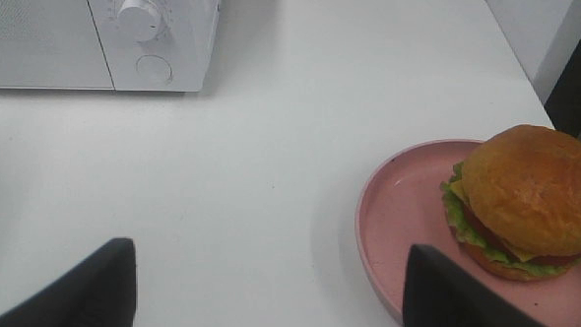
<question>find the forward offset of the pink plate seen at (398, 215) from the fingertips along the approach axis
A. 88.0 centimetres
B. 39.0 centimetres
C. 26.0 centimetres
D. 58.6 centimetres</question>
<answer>C</answer>
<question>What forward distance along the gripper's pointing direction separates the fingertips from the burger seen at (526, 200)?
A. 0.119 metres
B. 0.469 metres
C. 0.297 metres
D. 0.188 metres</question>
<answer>D</answer>
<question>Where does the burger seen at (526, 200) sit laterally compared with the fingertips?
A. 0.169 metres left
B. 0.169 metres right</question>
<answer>B</answer>
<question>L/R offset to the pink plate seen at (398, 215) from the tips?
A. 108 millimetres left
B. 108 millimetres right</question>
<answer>B</answer>
